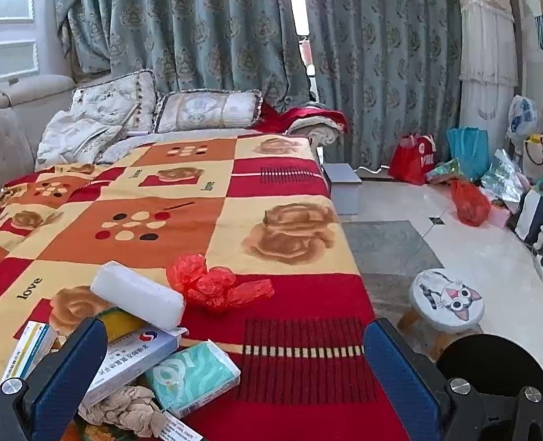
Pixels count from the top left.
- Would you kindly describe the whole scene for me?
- A bedroom is seen from behind a dark gripper, with a bed under a patterned red, orange and cream cover and pillows at its far end. Several small packages and crumpled items are gathered at the near left, while a stool stands on the pale floor to the right. Grey-blue curtains hang at the back, and various bags rest on the floor near them.
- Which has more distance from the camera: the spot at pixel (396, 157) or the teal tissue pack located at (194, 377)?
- The spot at pixel (396, 157)
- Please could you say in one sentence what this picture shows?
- The picture shows a gripper's view of a bedroom, with assorted items near a large, colourfully covered bed.
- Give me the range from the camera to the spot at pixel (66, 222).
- 0.567 metres
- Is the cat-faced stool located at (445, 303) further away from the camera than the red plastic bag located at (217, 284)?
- Yes
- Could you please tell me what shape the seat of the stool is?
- The seat of the stool is round.
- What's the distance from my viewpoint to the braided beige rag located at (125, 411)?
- 0.194 metres
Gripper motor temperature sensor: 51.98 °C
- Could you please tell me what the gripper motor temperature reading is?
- The gripper motor temperature reading is 51.98 °C.
